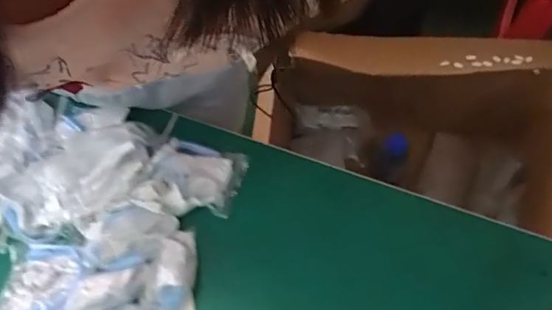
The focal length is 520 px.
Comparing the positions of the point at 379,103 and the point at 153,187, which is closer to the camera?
the point at 153,187

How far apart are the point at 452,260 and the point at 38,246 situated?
40.5 cm

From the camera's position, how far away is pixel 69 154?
0.521 metres

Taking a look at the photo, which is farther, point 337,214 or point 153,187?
point 337,214

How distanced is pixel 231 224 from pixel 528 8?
94.1cm

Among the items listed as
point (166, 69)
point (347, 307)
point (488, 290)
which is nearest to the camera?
point (166, 69)

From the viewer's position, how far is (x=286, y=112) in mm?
1236

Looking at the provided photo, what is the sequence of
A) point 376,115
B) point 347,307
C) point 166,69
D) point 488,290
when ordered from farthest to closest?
point 376,115 > point 347,307 > point 488,290 > point 166,69

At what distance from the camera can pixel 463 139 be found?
1.271 meters

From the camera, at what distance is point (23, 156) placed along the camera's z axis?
0.541 m

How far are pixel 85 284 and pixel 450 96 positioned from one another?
107.3 cm

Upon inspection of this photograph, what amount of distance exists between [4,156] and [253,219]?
0.265m

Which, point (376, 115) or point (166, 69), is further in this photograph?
point (376, 115)

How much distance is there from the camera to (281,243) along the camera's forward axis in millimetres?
541

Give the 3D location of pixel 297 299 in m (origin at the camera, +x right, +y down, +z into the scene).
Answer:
(0.021, 0.145, 0.520)

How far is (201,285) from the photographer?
1.678 feet

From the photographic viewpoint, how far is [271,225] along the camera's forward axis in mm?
545

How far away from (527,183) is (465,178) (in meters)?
0.140

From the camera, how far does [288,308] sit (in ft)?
1.697

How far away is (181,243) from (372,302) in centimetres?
19.4

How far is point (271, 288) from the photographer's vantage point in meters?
0.524

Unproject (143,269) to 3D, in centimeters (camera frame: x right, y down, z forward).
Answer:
(-12.2, 10.6, 47.9)

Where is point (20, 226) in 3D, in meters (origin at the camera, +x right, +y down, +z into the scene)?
(-0.252, 0.071, 0.512)
